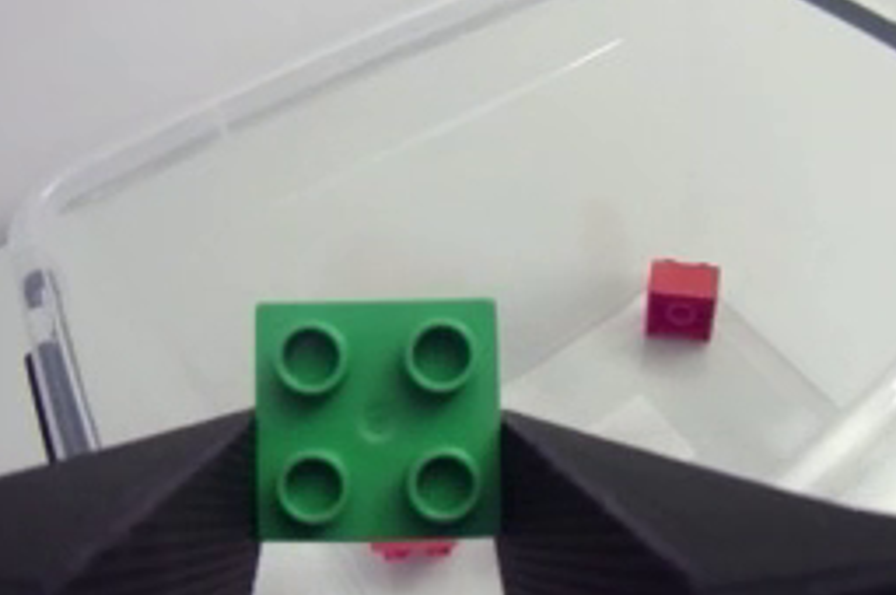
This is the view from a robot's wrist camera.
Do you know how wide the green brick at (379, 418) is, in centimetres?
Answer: 3.1
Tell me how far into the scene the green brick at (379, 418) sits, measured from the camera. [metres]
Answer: 0.100
